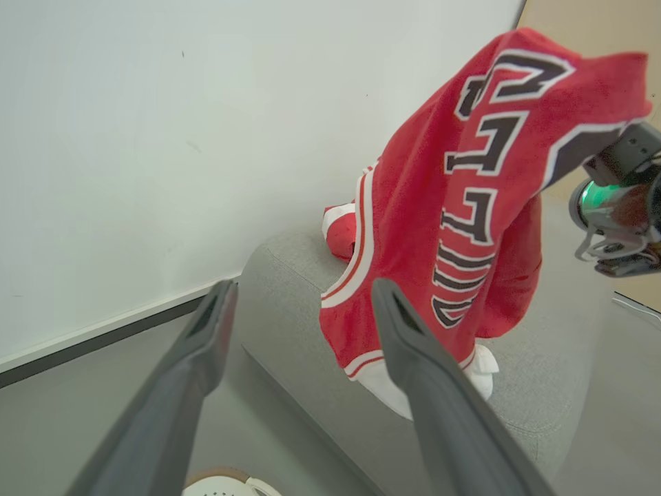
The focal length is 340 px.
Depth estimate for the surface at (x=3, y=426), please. 21.0 in.
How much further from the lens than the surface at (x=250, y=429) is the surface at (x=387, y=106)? 18.2 in.
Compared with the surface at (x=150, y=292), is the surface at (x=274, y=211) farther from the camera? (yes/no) Yes.
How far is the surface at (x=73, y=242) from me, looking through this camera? 22.2 in.
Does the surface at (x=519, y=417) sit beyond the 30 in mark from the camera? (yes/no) No.
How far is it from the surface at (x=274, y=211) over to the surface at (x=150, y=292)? 15.1 in.
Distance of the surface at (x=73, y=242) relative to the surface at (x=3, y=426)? 14.8 in.
